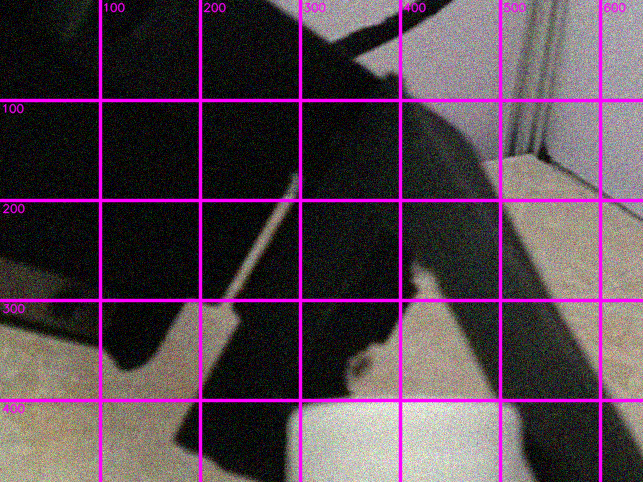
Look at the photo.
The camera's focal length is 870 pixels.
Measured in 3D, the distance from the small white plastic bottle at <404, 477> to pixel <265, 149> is 0.06 m.
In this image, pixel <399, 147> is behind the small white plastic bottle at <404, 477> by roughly 0.04 m.
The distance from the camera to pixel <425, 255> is 0.12 m.
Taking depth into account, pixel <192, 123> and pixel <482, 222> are 0.04 m apart.
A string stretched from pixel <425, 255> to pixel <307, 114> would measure 0.03 m.
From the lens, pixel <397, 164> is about 0.12 m away.
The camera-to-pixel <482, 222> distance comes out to 0.11 m.
